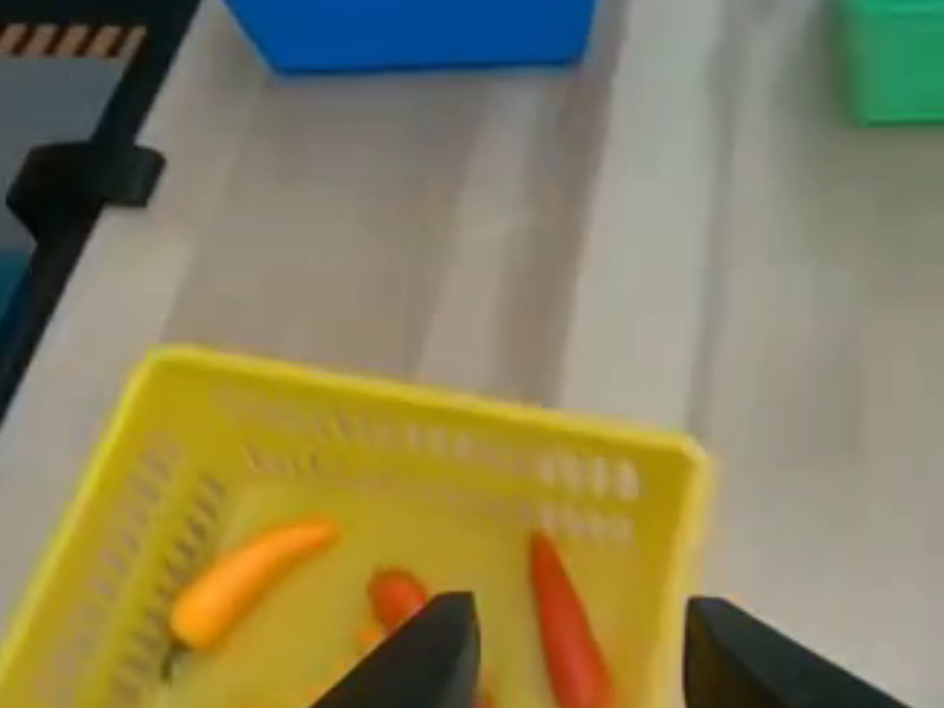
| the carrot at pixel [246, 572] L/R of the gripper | left |
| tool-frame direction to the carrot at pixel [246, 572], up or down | down |
